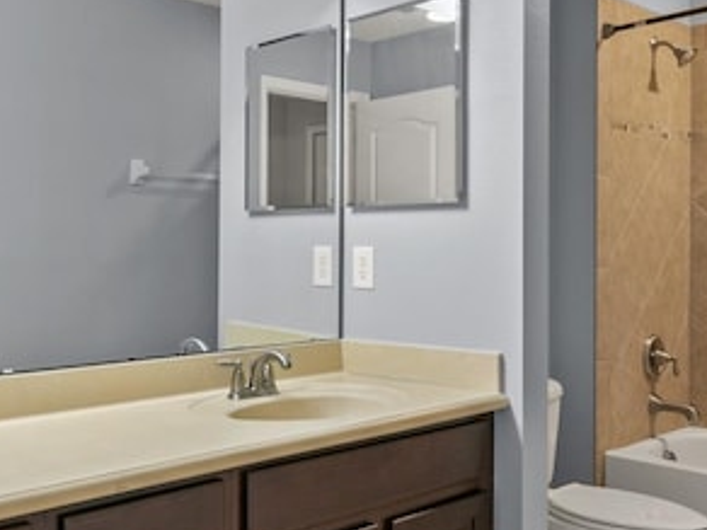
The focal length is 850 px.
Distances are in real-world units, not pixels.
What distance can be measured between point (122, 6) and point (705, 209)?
282cm

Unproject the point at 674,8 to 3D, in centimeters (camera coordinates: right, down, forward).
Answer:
(136, -110, 392)

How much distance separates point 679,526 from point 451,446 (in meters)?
0.95

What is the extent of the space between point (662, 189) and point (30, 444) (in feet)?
9.91

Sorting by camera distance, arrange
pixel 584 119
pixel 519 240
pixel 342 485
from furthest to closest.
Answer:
pixel 584 119 → pixel 519 240 → pixel 342 485

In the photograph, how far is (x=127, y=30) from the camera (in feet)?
6.75

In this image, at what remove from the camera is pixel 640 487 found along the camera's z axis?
3390 millimetres

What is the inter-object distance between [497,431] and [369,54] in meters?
1.15

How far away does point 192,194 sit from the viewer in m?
2.22

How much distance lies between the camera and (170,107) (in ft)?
7.08

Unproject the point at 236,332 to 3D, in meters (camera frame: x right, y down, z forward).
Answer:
(-0.33, 0.19, 2.33)

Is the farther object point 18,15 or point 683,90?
point 683,90

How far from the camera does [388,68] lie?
2503 mm

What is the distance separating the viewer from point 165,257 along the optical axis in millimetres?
2136

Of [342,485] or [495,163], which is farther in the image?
[495,163]

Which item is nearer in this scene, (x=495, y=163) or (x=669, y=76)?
(x=495, y=163)

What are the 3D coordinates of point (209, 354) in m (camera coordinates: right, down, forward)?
(-0.39, 0.24, 2.23)

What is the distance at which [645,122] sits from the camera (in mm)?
3696

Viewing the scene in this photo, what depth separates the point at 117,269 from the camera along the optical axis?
2.01 metres

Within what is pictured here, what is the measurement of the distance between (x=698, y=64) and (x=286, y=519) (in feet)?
10.3

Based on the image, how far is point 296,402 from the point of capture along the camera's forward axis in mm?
2193

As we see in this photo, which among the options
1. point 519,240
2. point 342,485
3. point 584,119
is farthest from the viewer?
point 584,119

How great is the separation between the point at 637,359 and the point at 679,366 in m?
0.33
